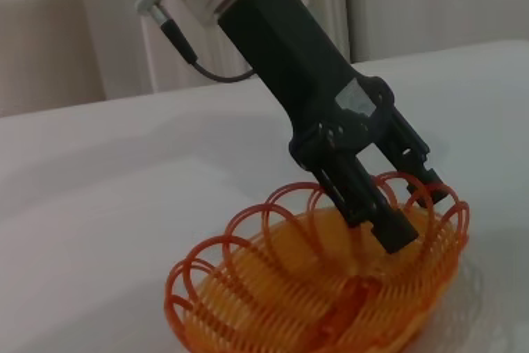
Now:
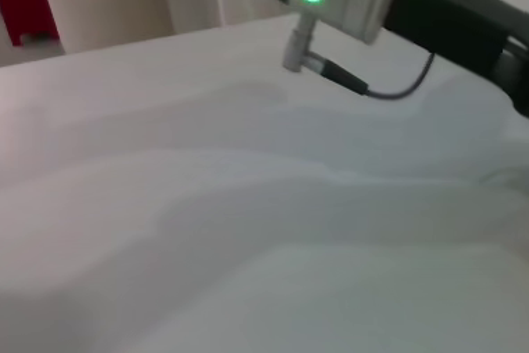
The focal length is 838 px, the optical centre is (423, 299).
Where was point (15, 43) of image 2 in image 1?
out of view
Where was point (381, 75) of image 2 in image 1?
hidden
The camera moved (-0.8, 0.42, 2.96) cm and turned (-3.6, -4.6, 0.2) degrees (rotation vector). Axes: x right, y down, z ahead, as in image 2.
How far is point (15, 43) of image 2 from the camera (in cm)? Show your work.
Match in image 1: out of view, so can't triangulate
Estimated depth ~ 216.9 cm
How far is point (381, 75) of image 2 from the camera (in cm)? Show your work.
Match in image 1: hidden, so can't triangulate
Estimated depth ~ 58.1 cm
